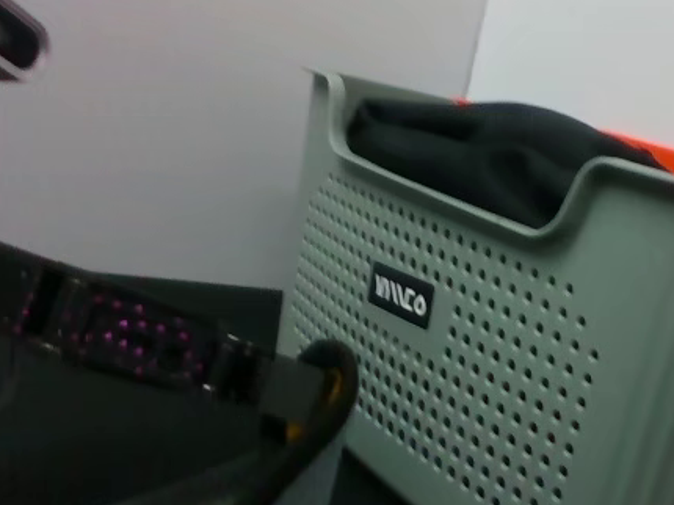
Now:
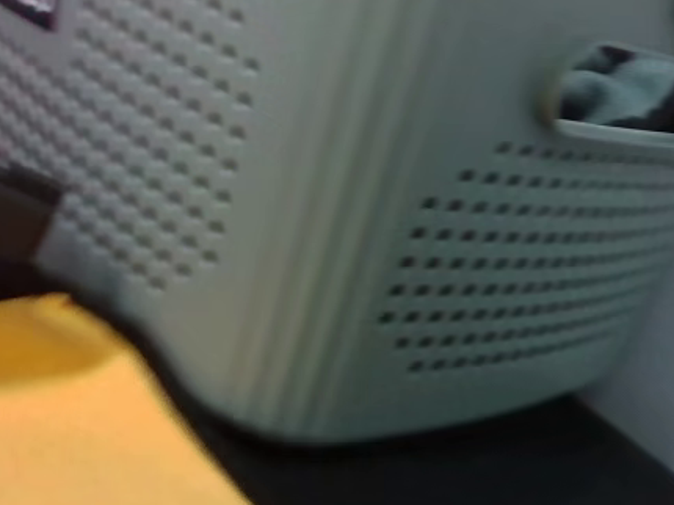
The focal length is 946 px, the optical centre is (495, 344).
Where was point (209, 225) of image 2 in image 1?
[558, 469]
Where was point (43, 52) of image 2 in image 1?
[415, 342]
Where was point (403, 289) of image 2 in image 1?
out of view
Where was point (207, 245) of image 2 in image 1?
[556, 484]
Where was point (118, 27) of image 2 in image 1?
[481, 327]
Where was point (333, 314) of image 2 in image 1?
out of view
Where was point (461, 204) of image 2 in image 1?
out of view
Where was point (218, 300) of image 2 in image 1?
out of view
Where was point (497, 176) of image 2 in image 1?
out of view
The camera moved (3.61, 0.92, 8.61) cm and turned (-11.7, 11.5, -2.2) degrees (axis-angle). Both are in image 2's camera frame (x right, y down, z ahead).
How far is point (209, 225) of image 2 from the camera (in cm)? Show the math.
Match in image 1: (558, 469)
Lens distortion: small
With the camera's turn undone = (558, 469) rotated by (11.7, -11.5, 2.2) degrees = (366, 273)
Disparity in x = 366 − 209 = 157 px
Pixels from centre = 366 − 495 = -129 px
Depth = (focal length × move right − pixels from centre × move ahead) / disparity = (946 × 3.61 − (-129) × 8.61) / 157 = (3415.06 − (-1110.69)) / 157 = 4525.75 / 157 = 28.8 cm
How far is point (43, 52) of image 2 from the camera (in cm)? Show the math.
Match in image 1: (415, 342)
Lens distortion: small
With the camera's turn undone = (415, 342) rotated by (11.7, -11.5, 2.2) degrees = (217, 134)
Disparity in x = 217 − 43 = 174 px
Pixels from centre = 217 − 495 = -278 px
Depth = (focal length × move right − pixels from centre × move ahead) / disparity = (946 × 3.61 − (-278) × 8.61) / 174 = (3415.06 − (-2393.58)) / 174 = 5808.64 / 174 = 33.4 cm
